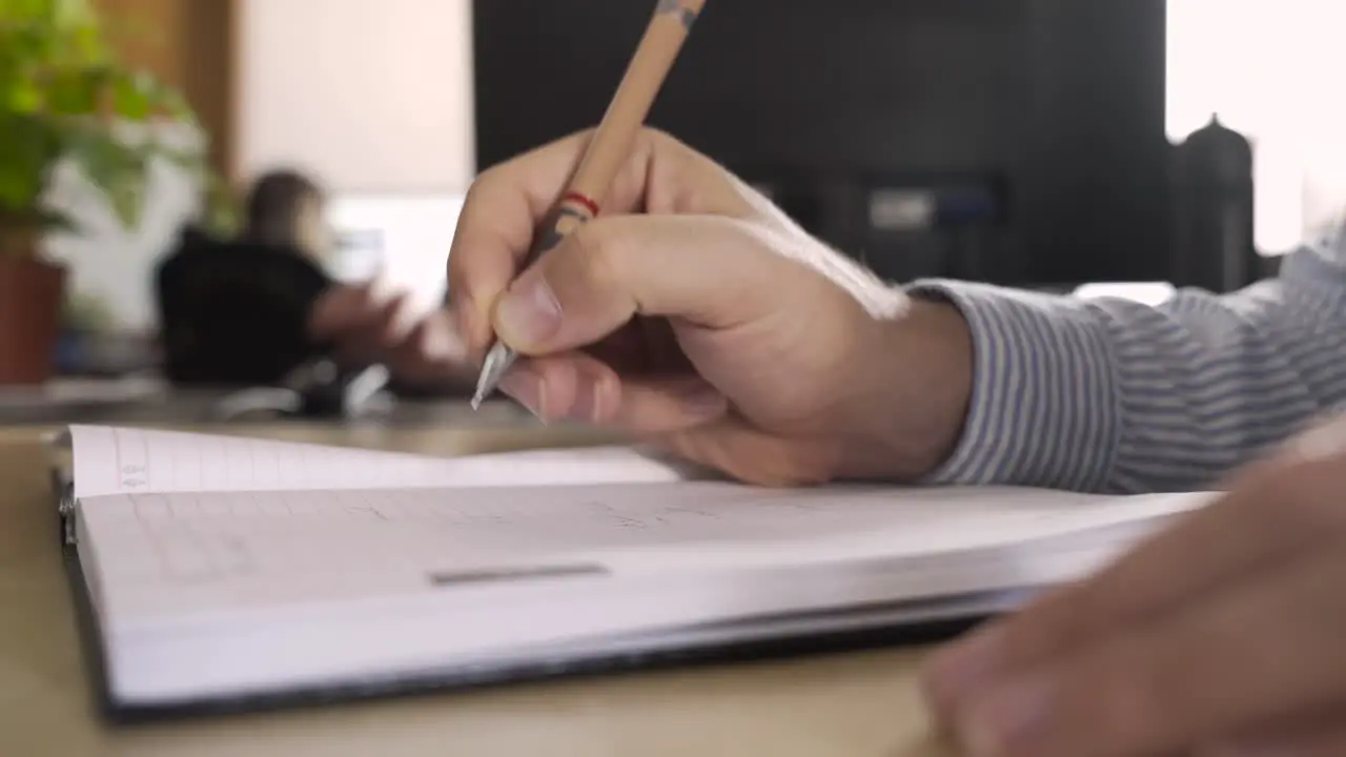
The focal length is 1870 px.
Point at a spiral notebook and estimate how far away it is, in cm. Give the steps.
Pixel: (519, 564)
Edge pixels: (76, 571), (1206, 498)
Span in the image = sqrt((1206 - 76)^2 + (571 - 498)^2) = 1132 px
Physical span ≈ 23.0 cm
Distance from the camera = focal length * physical span / span in the image = 1870 * 23.0 / 1132 = 38.0 cm
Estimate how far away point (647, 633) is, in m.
0.36
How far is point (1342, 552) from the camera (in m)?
0.28
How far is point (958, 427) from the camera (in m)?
0.55
